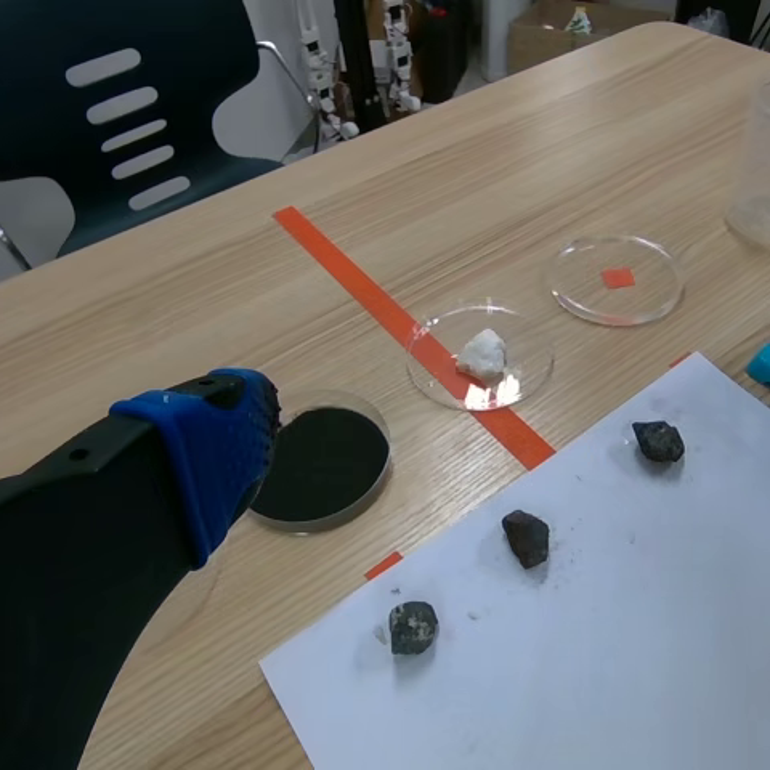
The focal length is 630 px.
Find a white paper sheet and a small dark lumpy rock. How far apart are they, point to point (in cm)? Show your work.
White paper sheet: pixel (692, 632), depth ≈ 28.0 cm
Small dark lumpy rock: pixel (525, 530), depth ≈ 29.7 cm
Gap across the image ≈ 8.5 cm
Depth gap = 29.7 - 28.0 = 1.7 cm
Straight-line distance = √(gap across the image² + depth gap²) = √(8.5² + 1.7²) = 8.7 cm
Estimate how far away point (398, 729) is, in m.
0.261
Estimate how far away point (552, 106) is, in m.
0.608
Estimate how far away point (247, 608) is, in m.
0.298
